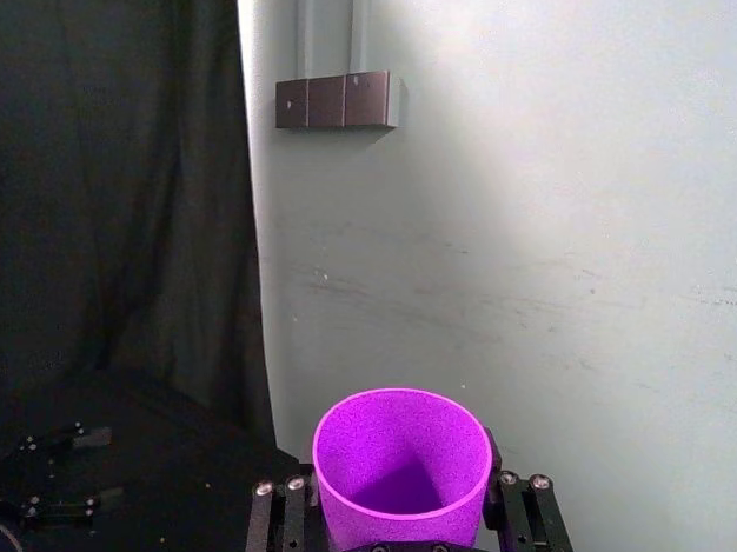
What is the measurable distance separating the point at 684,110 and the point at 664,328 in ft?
0.909

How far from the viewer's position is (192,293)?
37.49 inches

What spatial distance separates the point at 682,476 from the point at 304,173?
79.5 centimetres

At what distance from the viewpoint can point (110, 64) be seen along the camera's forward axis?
784mm

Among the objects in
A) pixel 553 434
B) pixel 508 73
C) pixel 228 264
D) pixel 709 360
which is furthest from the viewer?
pixel 228 264

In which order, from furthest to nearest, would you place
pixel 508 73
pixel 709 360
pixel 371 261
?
pixel 371 261 → pixel 508 73 → pixel 709 360

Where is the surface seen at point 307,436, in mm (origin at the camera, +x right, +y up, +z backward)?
(-140, -368, -1063)

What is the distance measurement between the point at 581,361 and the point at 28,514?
2.205 ft

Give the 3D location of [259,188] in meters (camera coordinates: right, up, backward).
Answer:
(-0.239, 0.192, -1.016)

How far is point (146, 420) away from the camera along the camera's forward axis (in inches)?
28.05

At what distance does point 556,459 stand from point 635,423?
13.8cm

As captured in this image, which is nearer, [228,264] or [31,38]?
[31,38]

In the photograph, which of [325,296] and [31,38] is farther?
[325,296]

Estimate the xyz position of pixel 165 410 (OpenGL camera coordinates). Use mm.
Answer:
(-329, -217, -743)

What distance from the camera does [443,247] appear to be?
0.782m

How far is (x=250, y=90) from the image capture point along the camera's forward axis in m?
0.971

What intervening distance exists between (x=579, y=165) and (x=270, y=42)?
0.650m

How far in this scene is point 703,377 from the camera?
59.4cm

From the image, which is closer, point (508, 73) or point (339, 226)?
point (508, 73)

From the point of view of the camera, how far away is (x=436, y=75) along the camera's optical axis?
0.739 metres

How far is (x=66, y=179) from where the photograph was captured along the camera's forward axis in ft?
2.526

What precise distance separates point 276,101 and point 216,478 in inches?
26.37

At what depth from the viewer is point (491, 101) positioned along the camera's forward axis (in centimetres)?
69.6
